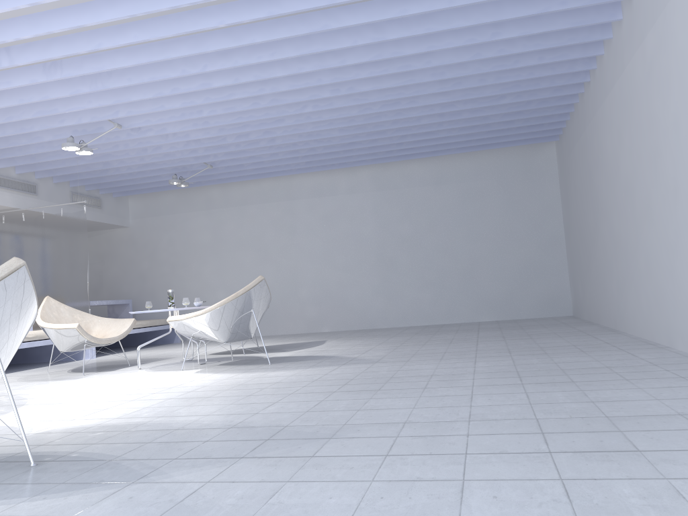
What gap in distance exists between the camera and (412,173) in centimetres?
916

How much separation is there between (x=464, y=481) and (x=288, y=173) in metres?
7.87

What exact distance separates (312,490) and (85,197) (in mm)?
8570

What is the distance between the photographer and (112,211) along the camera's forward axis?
9.78 m

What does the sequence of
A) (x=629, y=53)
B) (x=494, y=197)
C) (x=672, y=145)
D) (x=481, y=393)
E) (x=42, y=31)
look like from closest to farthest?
(x=481, y=393)
(x=672, y=145)
(x=42, y=31)
(x=629, y=53)
(x=494, y=197)

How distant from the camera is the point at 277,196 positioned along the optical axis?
9.64 m

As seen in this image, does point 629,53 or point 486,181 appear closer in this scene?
point 629,53

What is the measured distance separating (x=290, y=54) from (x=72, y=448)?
342cm

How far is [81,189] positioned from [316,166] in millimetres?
3591

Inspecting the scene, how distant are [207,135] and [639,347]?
491 cm

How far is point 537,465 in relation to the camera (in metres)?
1.69

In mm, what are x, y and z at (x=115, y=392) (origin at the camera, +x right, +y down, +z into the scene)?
(-1526, 901, 3987)

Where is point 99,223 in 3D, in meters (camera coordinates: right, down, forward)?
(-3.92, -0.55, 9.55)

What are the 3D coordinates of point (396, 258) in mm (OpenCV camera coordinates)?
(800, 5, 9153)

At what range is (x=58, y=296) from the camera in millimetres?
7541

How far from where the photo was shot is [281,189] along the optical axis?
9.63 m

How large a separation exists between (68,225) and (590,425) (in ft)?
23.1

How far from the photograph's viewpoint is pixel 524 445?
1.90 m

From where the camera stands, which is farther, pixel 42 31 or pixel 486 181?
pixel 486 181

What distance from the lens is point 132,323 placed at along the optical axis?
19.7ft

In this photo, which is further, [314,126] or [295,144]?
[295,144]

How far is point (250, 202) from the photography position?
974 centimetres

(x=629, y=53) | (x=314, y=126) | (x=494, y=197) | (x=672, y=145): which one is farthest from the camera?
(x=494, y=197)
